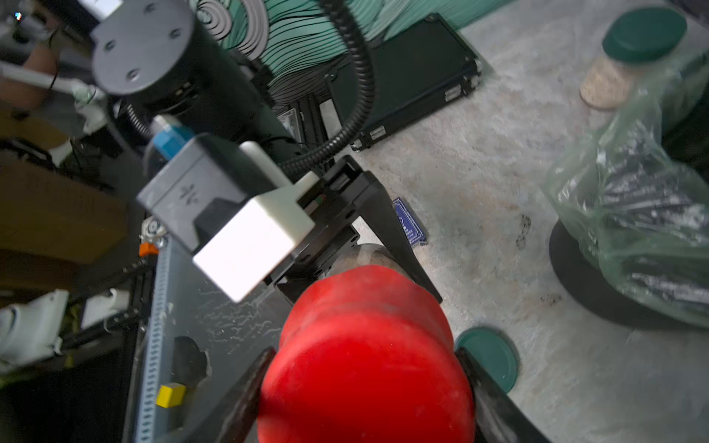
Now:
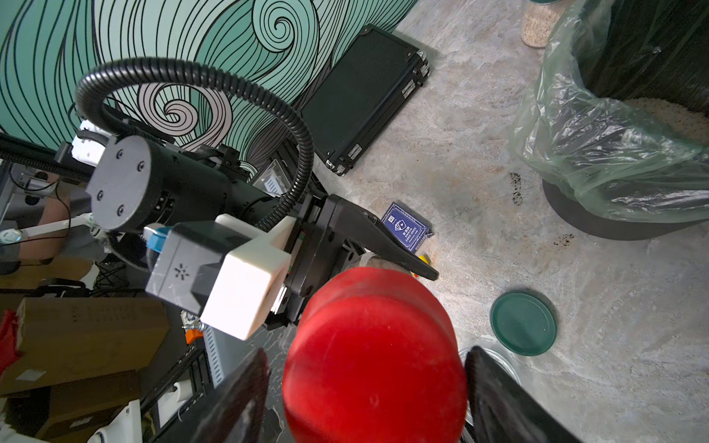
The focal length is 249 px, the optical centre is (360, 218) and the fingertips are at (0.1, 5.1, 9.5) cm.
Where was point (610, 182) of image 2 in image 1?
[642, 256]
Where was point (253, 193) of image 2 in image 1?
[275, 127]
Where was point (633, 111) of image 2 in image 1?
[707, 189]
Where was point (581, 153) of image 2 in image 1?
[631, 213]
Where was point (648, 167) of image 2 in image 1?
[694, 253]
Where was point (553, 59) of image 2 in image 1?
[637, 106]
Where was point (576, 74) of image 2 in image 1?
[657, 130]
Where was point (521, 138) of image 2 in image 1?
[560, 180]
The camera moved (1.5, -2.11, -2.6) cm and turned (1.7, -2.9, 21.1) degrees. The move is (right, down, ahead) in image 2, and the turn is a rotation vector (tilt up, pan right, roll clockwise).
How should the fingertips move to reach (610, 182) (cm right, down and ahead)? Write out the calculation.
Match in image 1: (642, 256)
Lens distortion: small
Corrected for the turn = (642, 256) rotated by (-1.7, 2.9, -21.1) degrees = (668, 153)
Shift in x = 668 - 610 = 58 px
Pixels from centre = 668 - 360 = 308 px
Depth = (focal length · move right - pixels from centre · move ahead) / shift = (249 · 1.5 - 308 · (-2.6)) / 58 = (373.5 - (-800.8)) / 58 = 1174.3 / 58 = 20.2 cm
Right of the camera = (x - centre x) · depth / focal length = (610 - 360) · 20.2 / 249 = 20.3 cm
Down from the camera = (y - centre y) · depth / focal length = (182 - 218) · 20.2 / 249 = -2.9 cm
Offset = (right, down, depth) - fingertips = (20.3, -2.9, 20.2) - (0.1, 5.1, 9.5) = (20.2, -8.0, 10.7) cm
Would the fingertips close on that exact spot? no
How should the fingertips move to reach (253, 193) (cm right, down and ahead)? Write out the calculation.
Match in image 1: (275, 127)
Lens distortion: small, but non-square pixels can throw off triangulation
Depth by eye ≈ 21.3 cm
Right of the camera = (x - centre x) · depth / focal length = (253 - 360) · 21.3 / 249 = -9.2 cm
Down from the camera = (y - centre y) · depth / focal length = (193 - 218) · 21.3 / 249 = -2.1 cm
Offset = (right, down, depth) - fingertips = (-9.2, -2.1, 21.3) - (0.1, 5.1, 9.5) = (-9.3, -7.2, 11.8) cm
Would the fingertips close on that exact spot? no
